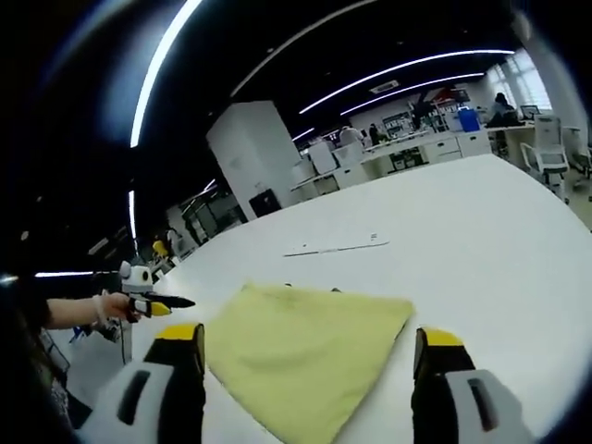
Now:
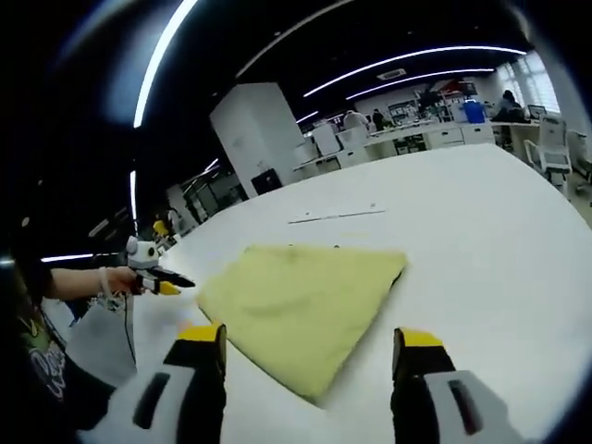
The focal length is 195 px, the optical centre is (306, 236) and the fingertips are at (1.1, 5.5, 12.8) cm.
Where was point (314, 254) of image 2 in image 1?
[312, 299]
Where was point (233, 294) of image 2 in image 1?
[230, 340]
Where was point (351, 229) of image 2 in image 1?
[352, 266]
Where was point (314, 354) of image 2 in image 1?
[314, 415]
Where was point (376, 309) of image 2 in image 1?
[378, 370]
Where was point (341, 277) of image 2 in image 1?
[341, 330]
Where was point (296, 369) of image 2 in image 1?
[296, 429]
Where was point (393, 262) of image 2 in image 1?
[397, 313]
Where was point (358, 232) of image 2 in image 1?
[359, 271]
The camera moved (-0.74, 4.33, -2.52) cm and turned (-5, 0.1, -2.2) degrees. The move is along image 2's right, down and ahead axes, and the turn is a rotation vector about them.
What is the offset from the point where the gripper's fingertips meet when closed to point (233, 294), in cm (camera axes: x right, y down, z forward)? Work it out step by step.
Match in image 1: (230, 340)
Lens distortion: too large to triangulate
Depth by eye ≈ 33.3 cm
Right of the camera ≈ -13.5 cm
Down from the camera ≈ 10.8 cm
Offset = (right, down, depth) - fingertips = (-13.5, 10.8, 33.3) - (1.1, 5.5, 12.8) = (-14.6, 5.3, 20.5) cm
Would closing now pinch that exact spot? no
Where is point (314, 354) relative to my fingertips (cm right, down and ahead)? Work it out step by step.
Match in image 1: (314, 415)
Lens distortion: too large to triangulate
Depth by eye ≈ 16.9 cm
Right of the camera ≈ 0.9 cm
Down from the camera ≈ 11.8 cm
Offset = (right, down, depth) - fingertips = (0.9, 11.8, 16.9) - (1.1, 5.5, 12.8) = (-0.2, 6.3, 4.1) cm
Would closing now pinch that exact spot? no
